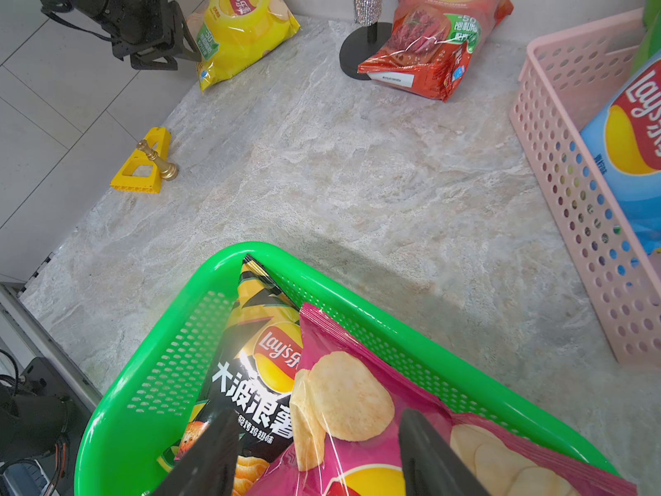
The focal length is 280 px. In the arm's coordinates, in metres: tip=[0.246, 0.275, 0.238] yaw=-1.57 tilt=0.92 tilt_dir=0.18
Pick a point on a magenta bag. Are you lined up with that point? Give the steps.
Magenta bag: pixel (359, 469)
Where the gripper would land if lowered vertically: (353, 413)
Offset right in the image: about 0.003 m
Offset up in the image: about -0.027 m
Image right, in the arm's axes = (cos(yaw), sin(yaw)) = (cos(-1.57), sin(-1.57)) = (0.001, -1.000)
Image up, in the arm's axes = (-sin(yaw), cos(yaw)) = (1.000, 0.001)
Move = offset right * image right + offset up * image up = 0.003 * (0.001, -1.000) + (-0.027) * (1.000, 0.001) = (-0.027, -0.003) m
Goal = tip + move = (0.246, 0.275) + (-0.027, -0.003) = (0.219, 0.272) m
Length of the move = sqrt((-0.027)^2 + (-0.003)^2) = 0.027 m
Lined up (within 0.02 m)? 0.027 >= 0.02, so no
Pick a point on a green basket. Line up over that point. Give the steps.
Green basket: pixel (139, 420)
Where the gripper would land if lowered vertically: (353, 413)
Offset right in the image: about -0.223 m
Offset up in the image: about -0.011 m
Image right, in the arm's axes = (cos(yaw), sin(yaw)) = (cos(-1.57), sin(-1.57)) = (0.001, -1.000)
Image up, in the arm's axes = (-sin(yaw), cos(yaw)) = (1.000, 0.001)
Move = offset right * image right + offset up * image up = -0.223 * (0.001, -1.000) + (-0.011) * (1.000, 0.001) = (-0.011, 0.223) m
Goal = tip + move = (0.246, 0.275) + (-0.011, 0.223) = (0.235, 0.498) m
Length of the move = sqrt((-0.011)^2 + 0.223^2) = 0.223 m
Lined up before the move (within 0.02 m)? 0.223 >= 0.02, so no
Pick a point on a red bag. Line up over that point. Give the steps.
Red bag: pixel (422, 60)
Where the gripper would land if lowered vertically: (353, 413)
Offset right in the image: about 0.103 m
Offset up in the image: about 0.385 m
Image right, in the arm's axes = (cos(yaw), sin(yaw)) = (cos(-1.57), sin(-1.57)) = (0.001, -1.000)
Image up, in the arm's axes = (-sin(yaw), cos(yaw)) = (1.000, 0.001)
Move = offset right * image right + offset up * image up = 0.103 * (0.001, -1.000) + 0.385 * (1.000, 0.001) = (0.385, -0.103) m
Goal = tip + move = (0.246, 0.275) + (0.385, -0.103) = (0.631, 0.172) m
Length of the move = sqrt(0.385^2 + (-0.103)^2) = 0.399 m
Lined up before the move (within 0.02 m)? 0.399 >= 0.02, so no
